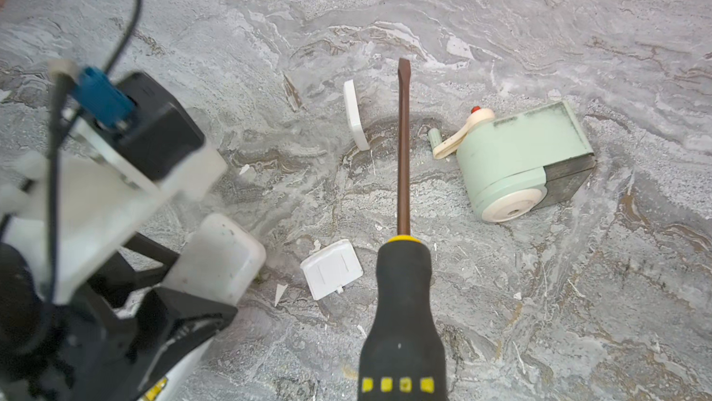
the small white block seen at (331, 266) width, estimated	4.8 cm
